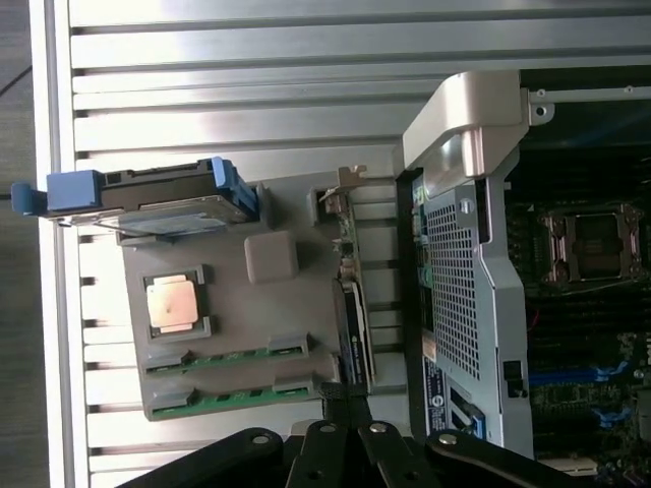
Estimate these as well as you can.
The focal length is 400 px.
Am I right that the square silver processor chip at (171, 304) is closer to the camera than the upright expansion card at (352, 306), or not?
No
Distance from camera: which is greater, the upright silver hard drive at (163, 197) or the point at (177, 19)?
The point at (177, 19)
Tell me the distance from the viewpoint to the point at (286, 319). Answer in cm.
37.0cm
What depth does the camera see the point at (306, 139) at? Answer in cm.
38.5cm
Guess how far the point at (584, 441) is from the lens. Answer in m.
0.362m
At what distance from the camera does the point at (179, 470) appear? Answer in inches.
3.3in
